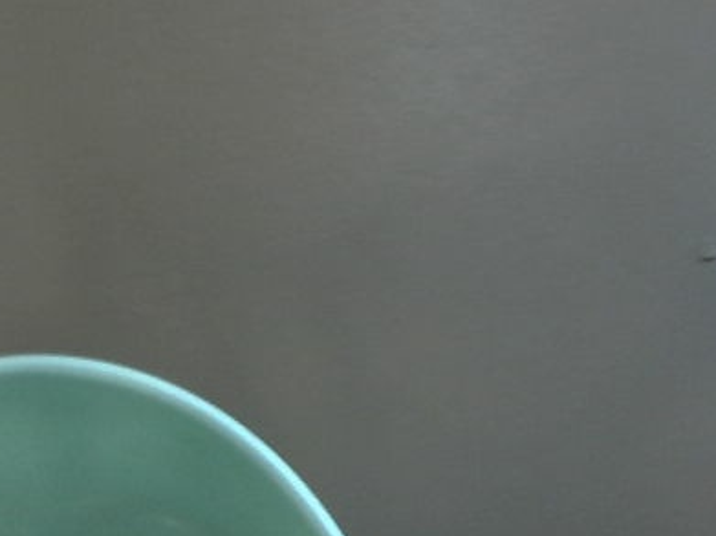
the surface at [537, 472] vs the surface at [326, 59] closest: The surface at [537, 472].
distance camera to the surface at [524, 138]: 9.5 inches.
depth at the surface at [86, 313]: 9.7 inches.
distance between the surface at [524, 138] and the surface at [326, 59]: 2.6 inches.
the surface at [537, 472] → the surface at [515, 194] length: 2.9 inches.
